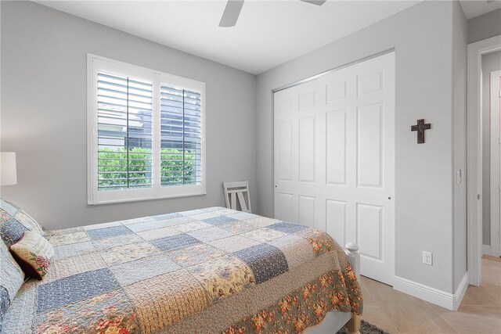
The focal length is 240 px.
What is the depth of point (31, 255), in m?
1.103
